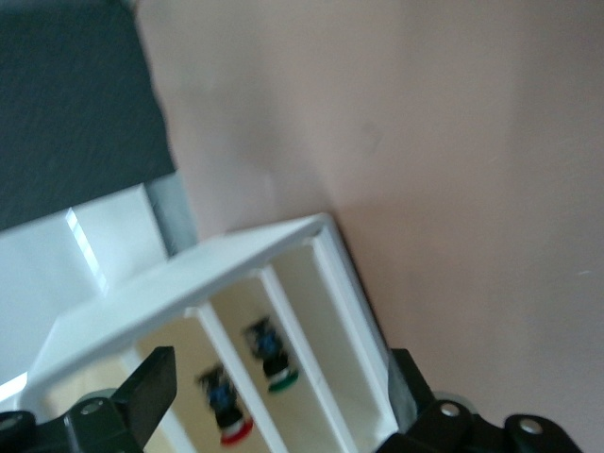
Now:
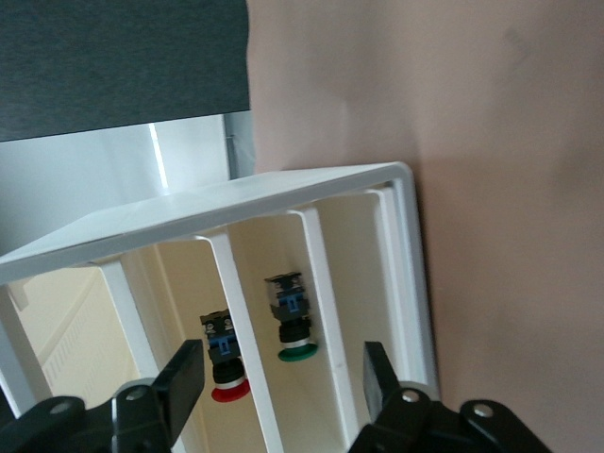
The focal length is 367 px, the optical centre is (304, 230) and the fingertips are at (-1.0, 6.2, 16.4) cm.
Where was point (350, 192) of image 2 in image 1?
[292, 244]
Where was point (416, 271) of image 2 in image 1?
[357, 292]
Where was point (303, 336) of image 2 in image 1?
[282, 368]
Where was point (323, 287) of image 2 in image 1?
[290, 323]
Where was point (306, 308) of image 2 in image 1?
[280, 344]
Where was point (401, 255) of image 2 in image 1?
[342, 283]
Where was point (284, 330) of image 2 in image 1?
[267, 368]
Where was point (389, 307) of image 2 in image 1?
[345, 325]
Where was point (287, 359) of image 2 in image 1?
[276, 390]
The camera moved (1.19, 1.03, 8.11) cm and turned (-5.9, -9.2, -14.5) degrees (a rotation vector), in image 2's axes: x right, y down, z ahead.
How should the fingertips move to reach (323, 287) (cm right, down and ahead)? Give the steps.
Match in image 1: (290, 323)
Lens distortion: small
With the camera's turn undone = (290, 323) rotated by (5.9, 9.2, 14.5) degrees = (330, 285)
Disparity in x = 330 - 323 = 7 px, too small to triangulate
Depth by eye ~ 27.9 cm
Right of the camera = (x - centre x) * depth / focal length = (323 - 304) * 27.9 / 367 = 1.4 cm
Down from the camera = (y - centre y) * depth / focal length = (287 - 230) * 27.9 / 367 = 4.3 cm
Offset = (right, down, depth) - fingertips = (1.4, 4.3, 27.9) - (-1.0, 6.2, 16.4) = (2.4, -1.9, 11.5) cm
Is that point where the fingertips would close? no
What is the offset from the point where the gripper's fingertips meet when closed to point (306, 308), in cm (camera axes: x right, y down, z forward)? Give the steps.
Match in image 1: (280, 344)
Lens distortion: small
With the camera's turn undone = (280, 344) rotated by (5.9, 9.2, 14.5) degrees = (316, 302)
Disparity in x = 316 - 306 = 10 px
Pixels from centre = 316 - 304 = 12 px
Depth = (focal length * move right - pixels from centre * move ahead) / disparity = (367 * 1.19 - 12 * 8.11) / 10 = (436.73 - 97.32) / 10 = 339.41 / 10 = 33.9 cm
Right of the camera = (x - centre x) * depth / focal length = (306 - 304) * 33.9 / 367 = 0.2 cm
Down from the camera = (y - centre y) * depth / focal length = (308 - 230) * 33.9 / 367 = 7.2 cm
Offset = (right, down, depth) - fingertips = (0.2, 7.2, 33.9) - (-1.0, 6.2, 16.4) = (1.2, 1.0, 17.5) cm
Is that point where the fingertips would close? no
